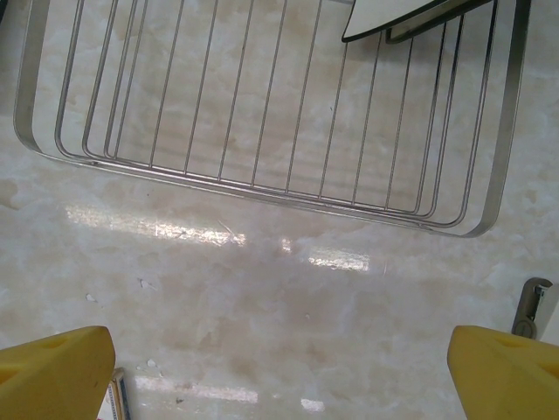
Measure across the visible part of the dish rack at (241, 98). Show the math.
Actual size ≈ 33.6 cm
Edges: (22, 54), (514, 121)
Apparent size = √((514 - 22)² + (121 - 54)²) = 497 px
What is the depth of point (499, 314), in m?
0.33
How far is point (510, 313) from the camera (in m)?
0.33
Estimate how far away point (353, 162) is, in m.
0.33
